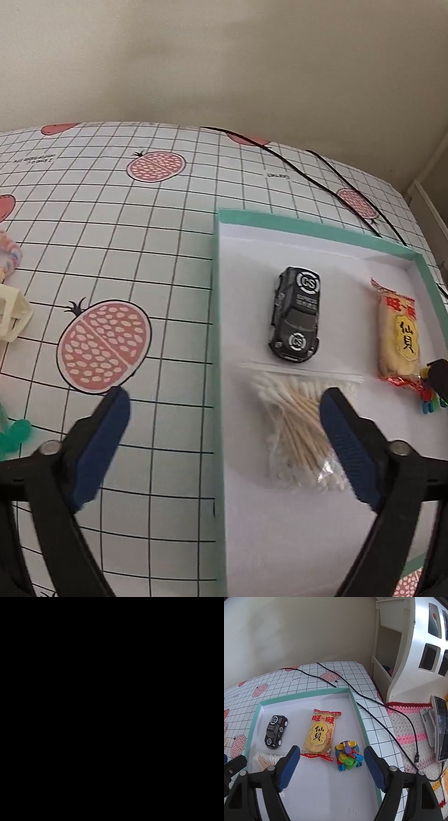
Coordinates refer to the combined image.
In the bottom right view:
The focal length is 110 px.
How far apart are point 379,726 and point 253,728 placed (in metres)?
0.279

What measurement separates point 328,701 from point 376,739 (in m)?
0.138

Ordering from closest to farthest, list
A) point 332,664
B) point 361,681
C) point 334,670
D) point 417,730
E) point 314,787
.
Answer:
1. point 314,787
2. point 417,730
3. point 361,681
4. point 334,670
5. point 332,664

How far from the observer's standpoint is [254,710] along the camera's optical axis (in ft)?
0.816

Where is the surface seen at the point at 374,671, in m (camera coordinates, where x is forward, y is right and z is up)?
(0.462, 0.181, 0.183)

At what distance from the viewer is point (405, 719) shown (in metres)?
0.223

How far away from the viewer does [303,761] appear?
0.161 m

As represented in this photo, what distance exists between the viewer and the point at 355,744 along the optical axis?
0.150m

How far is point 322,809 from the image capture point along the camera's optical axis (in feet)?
0.355

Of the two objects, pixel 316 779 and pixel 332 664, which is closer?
pixel 316 779

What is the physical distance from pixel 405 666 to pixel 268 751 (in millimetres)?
320

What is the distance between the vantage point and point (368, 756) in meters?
0.091

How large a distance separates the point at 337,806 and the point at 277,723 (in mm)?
184

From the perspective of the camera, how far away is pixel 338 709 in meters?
0.235

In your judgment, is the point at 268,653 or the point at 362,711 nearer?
the point at 362,711

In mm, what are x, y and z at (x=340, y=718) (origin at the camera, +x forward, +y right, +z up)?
(220, 9, -19)

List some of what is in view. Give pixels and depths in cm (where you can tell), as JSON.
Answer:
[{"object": "black cable", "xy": [379, 722]}, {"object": "phone", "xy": [442, 731]}, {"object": "crocheted mat", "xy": [413, 721], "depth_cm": 22.0}]

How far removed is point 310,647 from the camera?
1.346 feet
